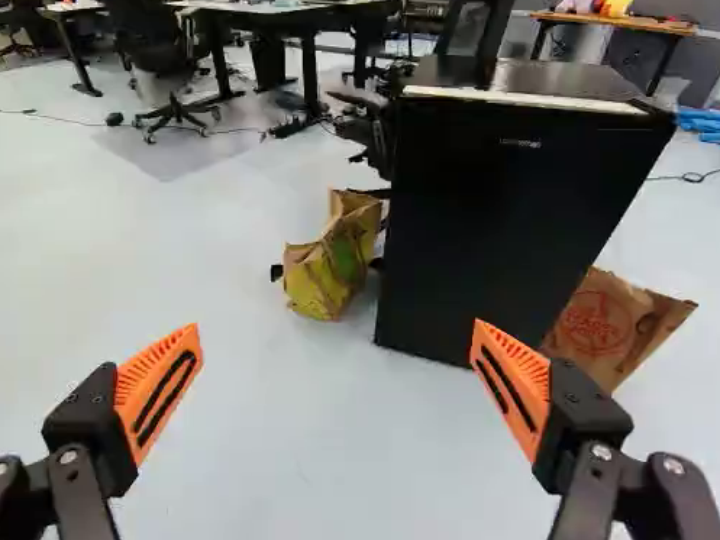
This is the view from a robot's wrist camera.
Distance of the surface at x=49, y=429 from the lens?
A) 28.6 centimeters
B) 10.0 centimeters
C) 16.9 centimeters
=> B
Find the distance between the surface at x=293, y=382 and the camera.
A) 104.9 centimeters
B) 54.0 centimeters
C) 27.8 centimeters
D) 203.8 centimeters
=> A
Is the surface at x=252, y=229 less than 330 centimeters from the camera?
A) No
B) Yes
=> B
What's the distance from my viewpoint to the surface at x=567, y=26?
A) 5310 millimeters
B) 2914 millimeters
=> B
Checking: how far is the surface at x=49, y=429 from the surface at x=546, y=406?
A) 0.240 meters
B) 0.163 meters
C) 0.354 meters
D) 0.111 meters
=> B
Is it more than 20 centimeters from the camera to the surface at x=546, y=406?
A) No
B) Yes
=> A
